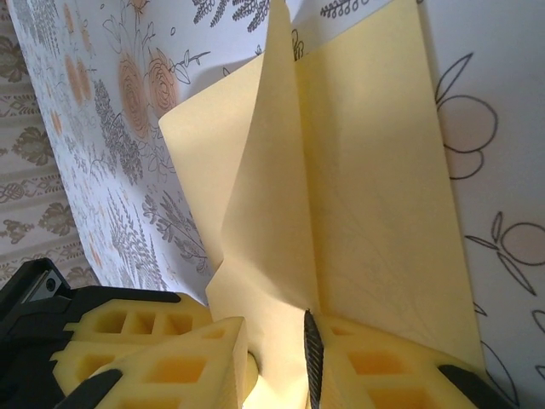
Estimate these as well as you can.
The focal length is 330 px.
please estimate depth for the paper at (375,196)
In cm, please. Round it.
roughly 7cm
What's the distance between the point at (146,192) and the paper at (375,196)? In cm, please. Round it.
roughly 16cm
Tell me the distance from the viewpoint to the point at (415,320). In cm, please. Round it.
roughly 7cm
Let me check the distance from the point at (76,188) to the point at (41,146). In cm, please. Round it.
roughly 21cm
What's the difference between how far the point at (41,146) is and how far the point at (108,279) is from the camera? In cm, please. Round it.
roughly 13cm
Report the depth value at the point at (76,188). In cm, please. Round it.
roughly 46cm
Determine whether the point at (301,330) is positioned at a distance of less than 5cm from the camera. (yes/no)
no
